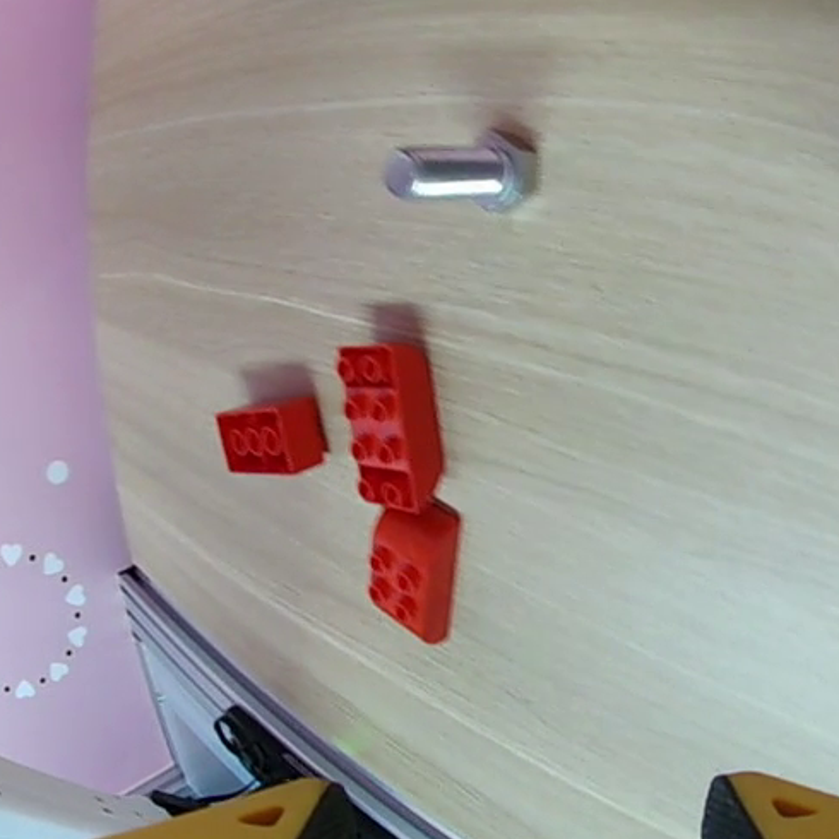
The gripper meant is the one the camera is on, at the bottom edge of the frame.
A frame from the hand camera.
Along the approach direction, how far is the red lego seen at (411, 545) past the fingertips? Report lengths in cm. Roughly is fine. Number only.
18

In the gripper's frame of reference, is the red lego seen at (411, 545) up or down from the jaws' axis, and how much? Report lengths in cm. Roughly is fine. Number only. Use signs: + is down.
8

